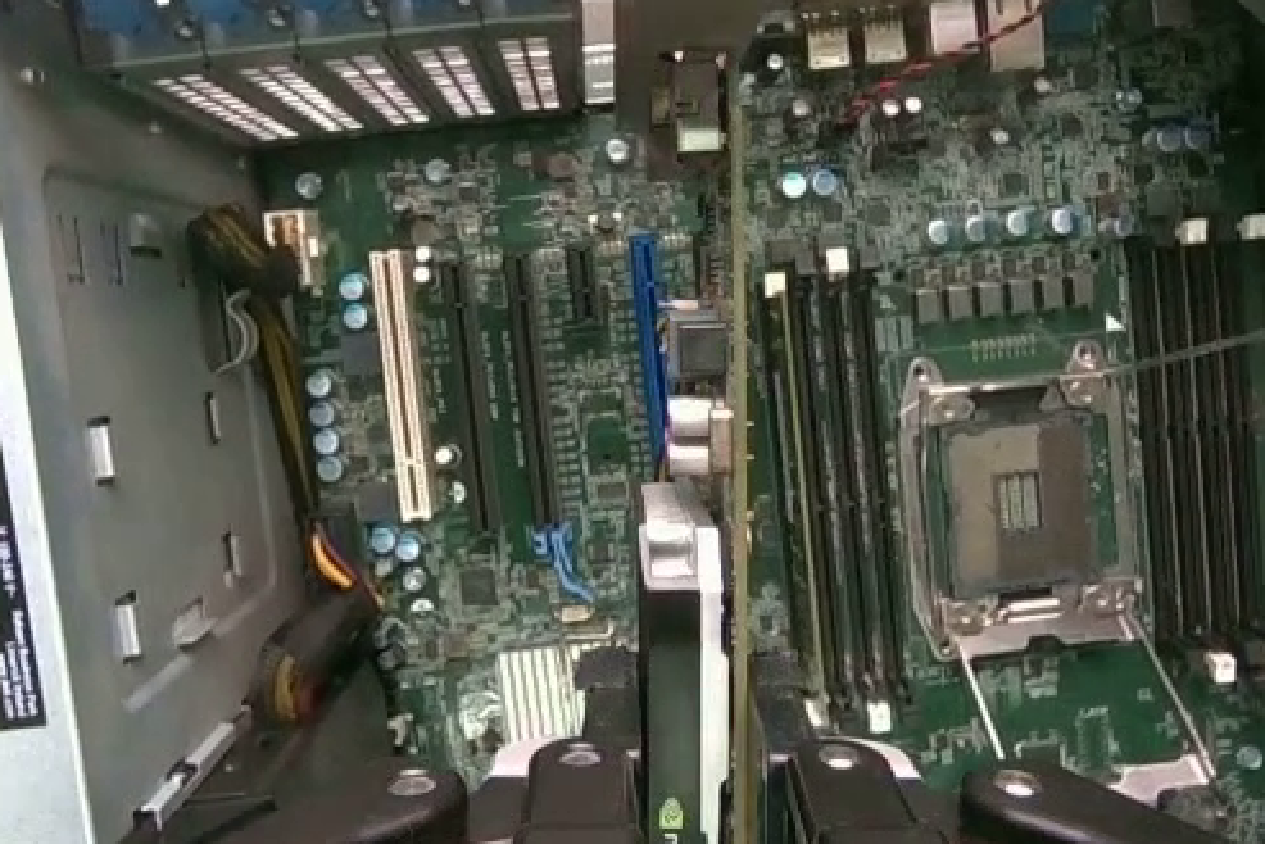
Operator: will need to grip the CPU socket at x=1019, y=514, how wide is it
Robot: 7.8 centimetres
